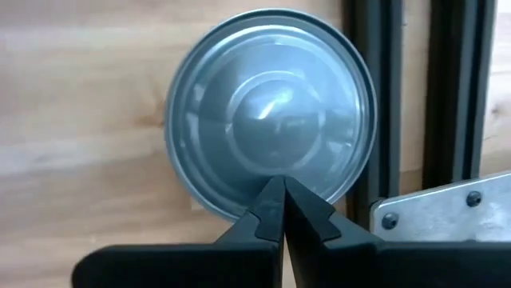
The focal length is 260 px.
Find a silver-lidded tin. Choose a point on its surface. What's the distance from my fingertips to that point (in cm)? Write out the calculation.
Where the fingertips would meet: at (285, 189), depth ≈ 10.9 cm
Silver-lidded tin: at (270, 116), depth ≈ 10.9 cm
Ahead = object depth - fingertip depth = 10.9 - 10.9 = 0.0 cm
Right of the fingertips ≈ -0.6 cm
Down from the fingertips ≈ -3.0 cm
Total distance = sqrt(ahead^2 + right^2 + down^2) = sqrt(0.0^2 + (-0.6)^2 + (-3.0)^2) = 3.1 cm
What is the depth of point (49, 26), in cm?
10.8
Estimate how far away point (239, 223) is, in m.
0.067
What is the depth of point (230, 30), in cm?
10.2
